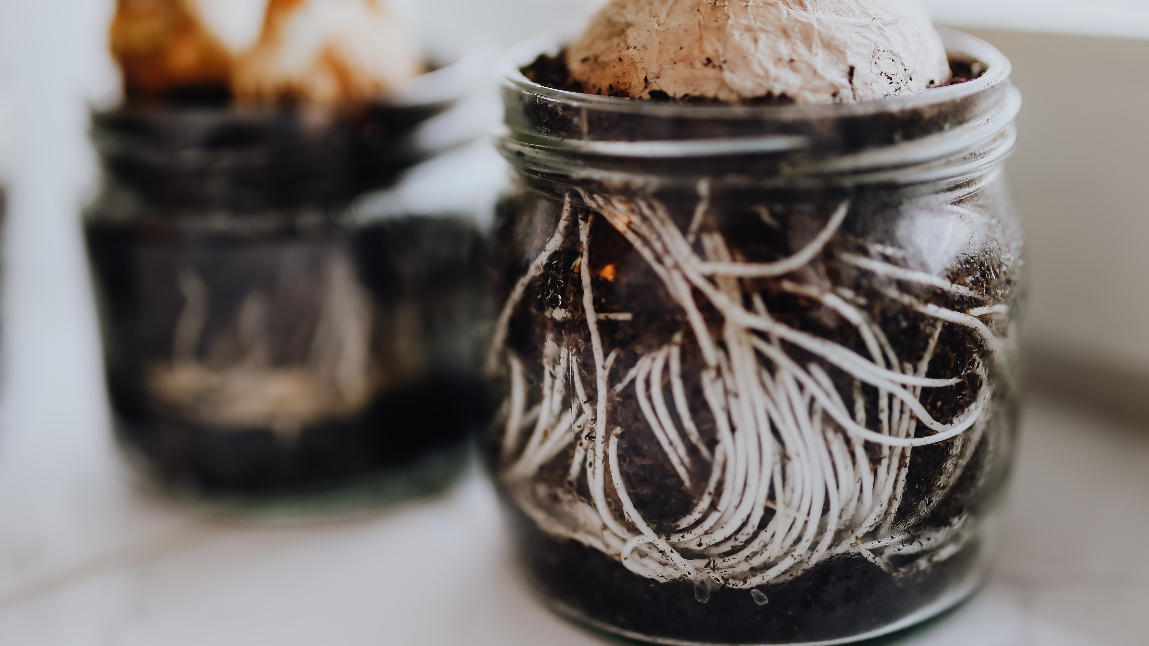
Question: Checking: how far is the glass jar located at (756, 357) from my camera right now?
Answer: ~23 cm.

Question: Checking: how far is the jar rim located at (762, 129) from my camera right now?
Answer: ~22 cm.

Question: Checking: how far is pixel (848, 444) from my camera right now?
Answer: ~23 cm.

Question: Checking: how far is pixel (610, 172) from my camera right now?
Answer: ~23 cm.

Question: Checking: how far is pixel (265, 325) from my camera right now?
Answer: ~29 cm.

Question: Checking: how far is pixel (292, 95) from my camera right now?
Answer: ~29 cm.

